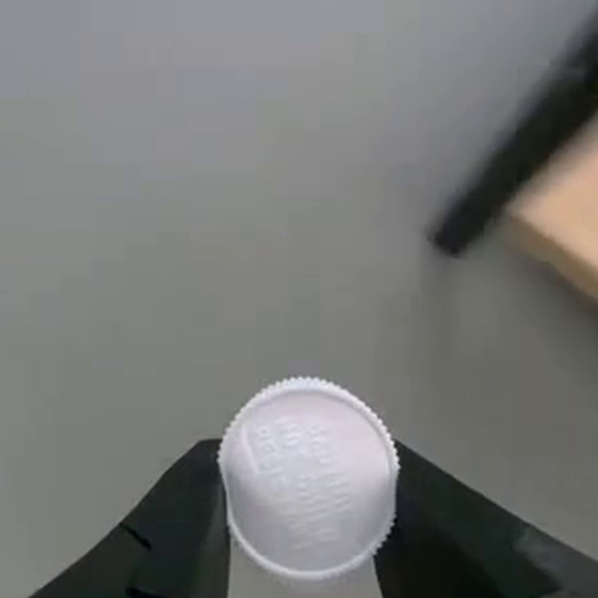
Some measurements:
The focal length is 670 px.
camera depth of the white cap (m) = 0.09
